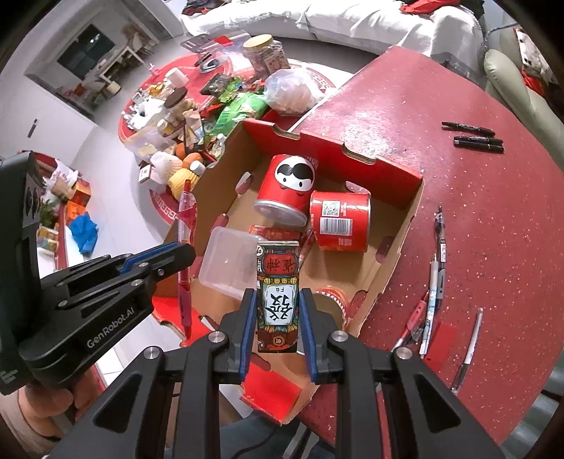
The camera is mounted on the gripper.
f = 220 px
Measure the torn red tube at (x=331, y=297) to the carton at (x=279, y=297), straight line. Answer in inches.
Estimated: 3.6 in.
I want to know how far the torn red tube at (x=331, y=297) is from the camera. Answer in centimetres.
I'd estimate 19.8 cm.
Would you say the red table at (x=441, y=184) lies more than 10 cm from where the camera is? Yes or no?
Yes.
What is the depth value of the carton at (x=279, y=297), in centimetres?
Close to 12.5 cm.
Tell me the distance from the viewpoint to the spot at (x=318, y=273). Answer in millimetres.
It's roughly 276 mm from the lens.
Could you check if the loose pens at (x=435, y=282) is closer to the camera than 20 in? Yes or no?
Yes.
